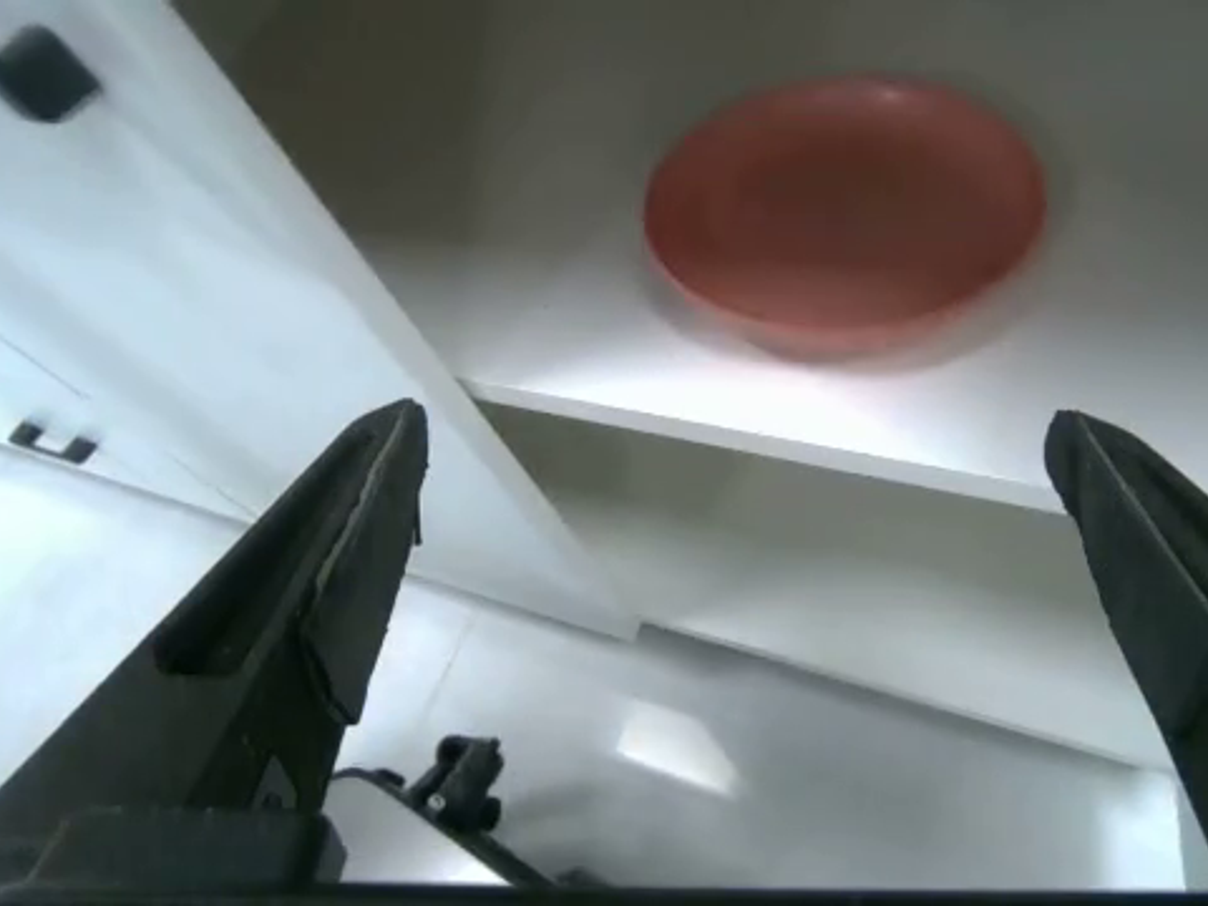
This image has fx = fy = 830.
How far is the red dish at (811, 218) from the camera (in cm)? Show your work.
True size ≈ 17.4 cm
Opposite edges: (648, 237), (1044, 193)
Size in the image = √((1044 − 648)² + (237 − 193)²) = 398 px
Depth = focal length × true size ÷ size in the image = 830 × 17.4 ÷ 398 = 36.3 cm
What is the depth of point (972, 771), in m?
0.621
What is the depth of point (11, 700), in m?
0.918
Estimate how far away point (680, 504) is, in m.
0.656
